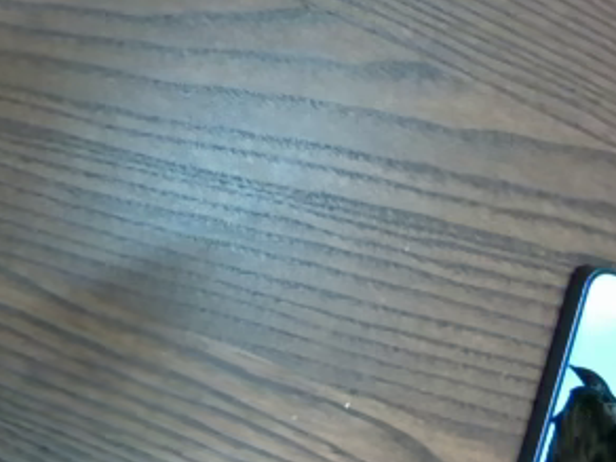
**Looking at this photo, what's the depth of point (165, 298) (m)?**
0.226

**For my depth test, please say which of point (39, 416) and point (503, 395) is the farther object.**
point (503, 395)

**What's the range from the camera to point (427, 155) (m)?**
0.257

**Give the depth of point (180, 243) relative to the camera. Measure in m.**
0.227

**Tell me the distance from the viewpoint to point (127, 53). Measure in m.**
0.218

